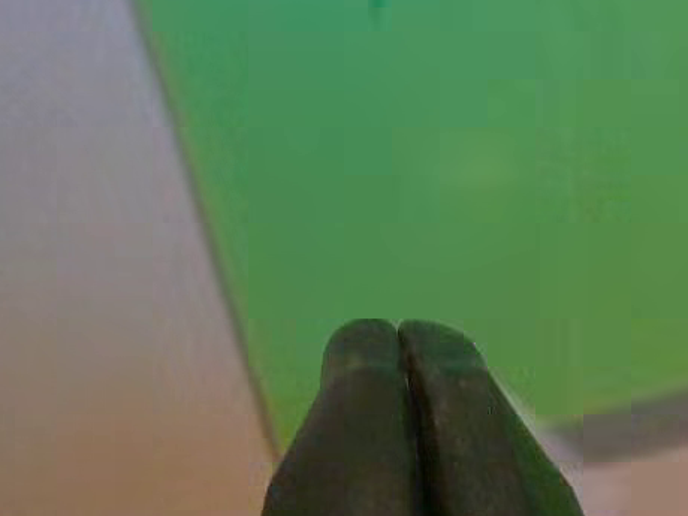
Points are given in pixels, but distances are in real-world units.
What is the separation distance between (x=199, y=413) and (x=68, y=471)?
0.081 metres

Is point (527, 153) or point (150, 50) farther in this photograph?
point (527, 153)

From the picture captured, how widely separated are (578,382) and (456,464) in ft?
1.028

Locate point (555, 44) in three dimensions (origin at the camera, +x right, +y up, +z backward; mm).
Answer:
(96, 97, -279)

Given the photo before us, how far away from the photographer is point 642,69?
0.952ft

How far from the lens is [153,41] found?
0.825 ft

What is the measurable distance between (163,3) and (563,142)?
19.0 centimetres

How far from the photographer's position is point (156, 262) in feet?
0.938

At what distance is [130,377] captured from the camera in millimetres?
307

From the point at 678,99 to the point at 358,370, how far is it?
0.291 m

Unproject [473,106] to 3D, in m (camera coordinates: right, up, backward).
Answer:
(0.060, 0.069, -0.282)

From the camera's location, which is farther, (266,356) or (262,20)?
(266,356)

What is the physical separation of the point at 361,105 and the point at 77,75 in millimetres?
120

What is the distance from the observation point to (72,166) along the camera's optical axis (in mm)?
267

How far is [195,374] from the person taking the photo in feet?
1.015

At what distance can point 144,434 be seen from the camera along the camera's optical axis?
32.0 centimetres

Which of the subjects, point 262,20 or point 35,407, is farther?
point 35,407

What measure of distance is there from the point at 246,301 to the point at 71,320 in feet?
0.279

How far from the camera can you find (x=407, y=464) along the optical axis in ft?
0.202

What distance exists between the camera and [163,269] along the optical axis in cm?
28.7

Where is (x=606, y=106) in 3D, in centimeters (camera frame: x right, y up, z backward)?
(12.6, 7.2, -29.3)
